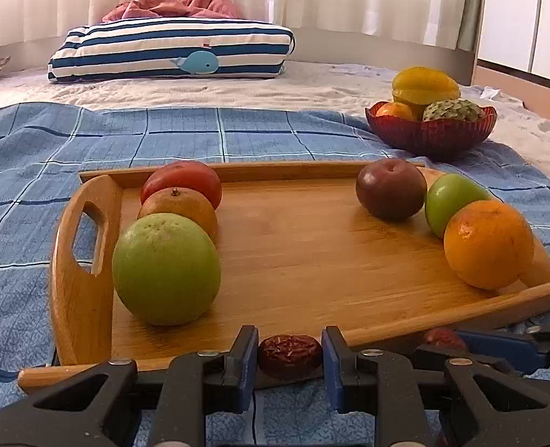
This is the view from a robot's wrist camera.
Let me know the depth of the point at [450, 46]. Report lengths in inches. 64.8 inches
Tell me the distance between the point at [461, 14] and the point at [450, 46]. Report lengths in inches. 6.9 inches
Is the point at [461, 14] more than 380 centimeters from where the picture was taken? No
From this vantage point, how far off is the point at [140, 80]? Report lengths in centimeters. 100.4 centimeters
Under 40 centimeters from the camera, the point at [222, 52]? No
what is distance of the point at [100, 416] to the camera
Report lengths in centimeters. 6.7 centimeters
